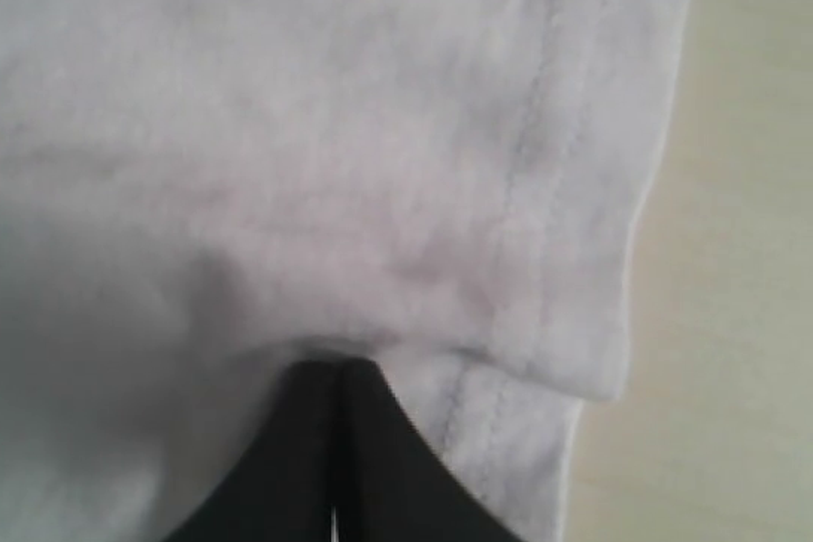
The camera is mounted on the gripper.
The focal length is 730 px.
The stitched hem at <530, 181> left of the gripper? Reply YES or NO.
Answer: NO
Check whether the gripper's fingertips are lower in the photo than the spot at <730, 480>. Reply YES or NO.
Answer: NO
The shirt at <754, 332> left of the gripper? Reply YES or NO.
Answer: NO
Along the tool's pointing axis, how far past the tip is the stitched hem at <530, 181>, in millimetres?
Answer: 14 mm
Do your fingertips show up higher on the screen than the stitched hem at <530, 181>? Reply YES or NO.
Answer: NO
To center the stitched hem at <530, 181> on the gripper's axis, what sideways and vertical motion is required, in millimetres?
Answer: right 31 mm, then up 35 mm
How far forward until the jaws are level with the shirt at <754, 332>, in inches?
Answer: 0.3 in
